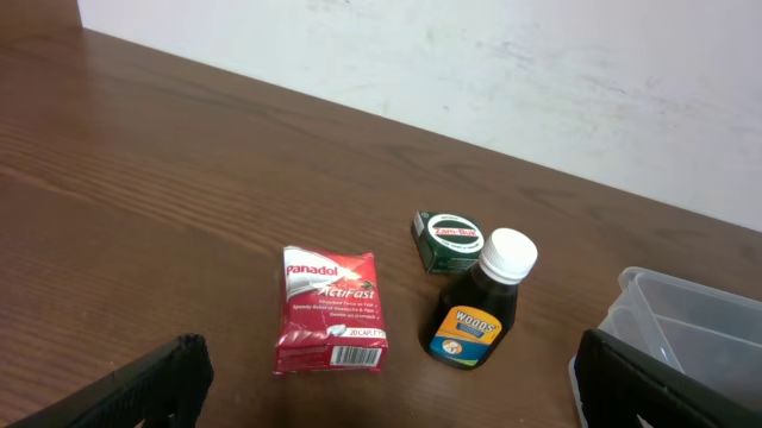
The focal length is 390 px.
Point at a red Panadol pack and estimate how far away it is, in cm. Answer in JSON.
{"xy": [331, 339], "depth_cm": 23.8}
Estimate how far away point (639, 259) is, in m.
0.469
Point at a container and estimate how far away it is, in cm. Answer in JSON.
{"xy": [688, 322], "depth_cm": 26.5}
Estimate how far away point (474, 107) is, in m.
0.591
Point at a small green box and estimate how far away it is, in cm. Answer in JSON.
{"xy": [448, 237], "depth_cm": 35.9}
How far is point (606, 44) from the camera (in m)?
0.512
